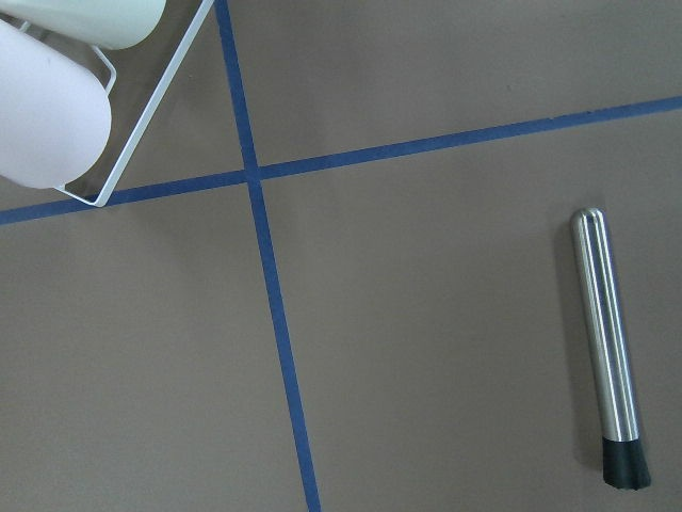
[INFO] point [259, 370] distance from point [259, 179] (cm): 14.3
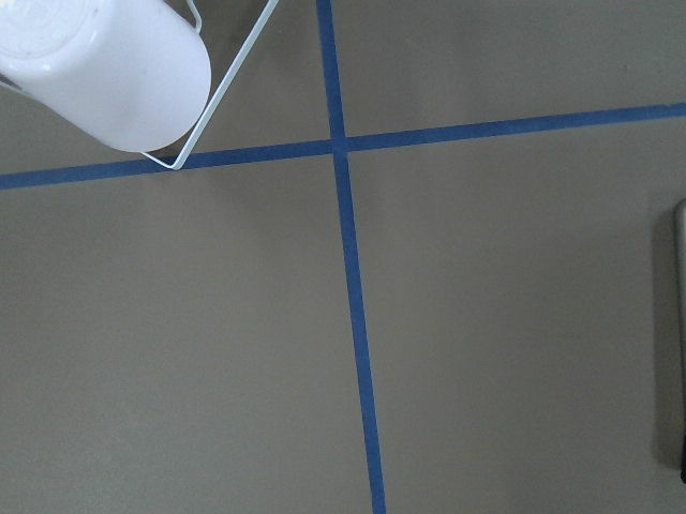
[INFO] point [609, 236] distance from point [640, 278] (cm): 4.0
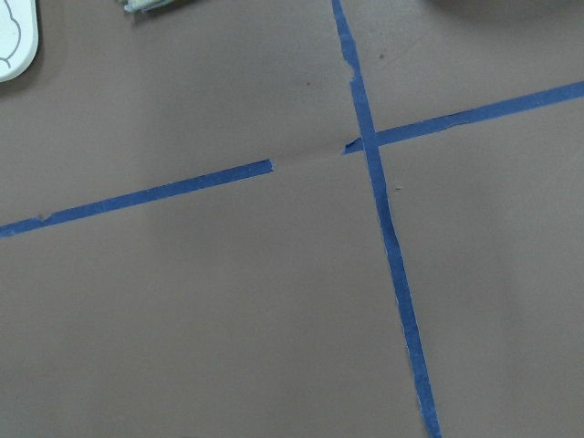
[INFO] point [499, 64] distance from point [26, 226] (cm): 37.9
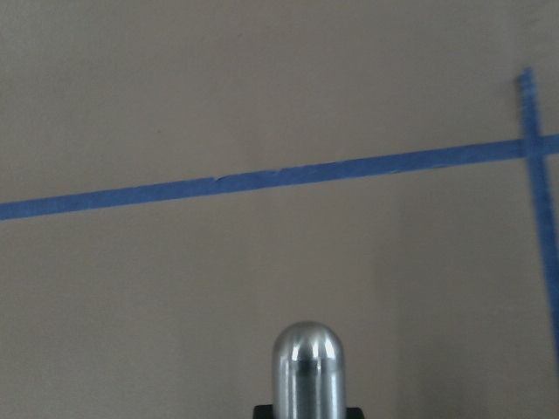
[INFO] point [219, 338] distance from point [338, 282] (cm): 7.3
